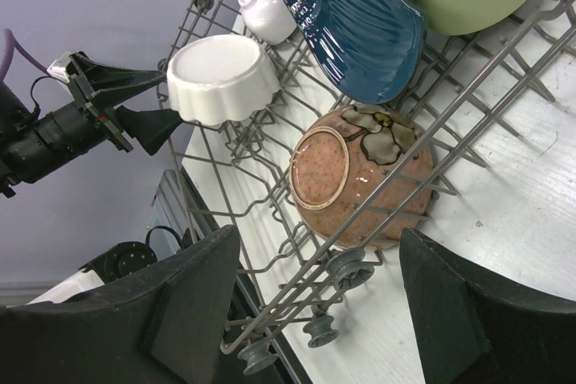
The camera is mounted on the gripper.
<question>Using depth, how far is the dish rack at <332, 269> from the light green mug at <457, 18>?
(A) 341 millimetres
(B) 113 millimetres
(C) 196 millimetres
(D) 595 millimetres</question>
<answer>(C) 196 millimetres</answer>
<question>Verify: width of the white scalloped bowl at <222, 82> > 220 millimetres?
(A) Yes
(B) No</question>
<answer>(B) No</answer>
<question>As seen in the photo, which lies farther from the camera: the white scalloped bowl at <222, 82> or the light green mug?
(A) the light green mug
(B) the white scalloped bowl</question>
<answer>(B) the white scalloped bowl</answer>
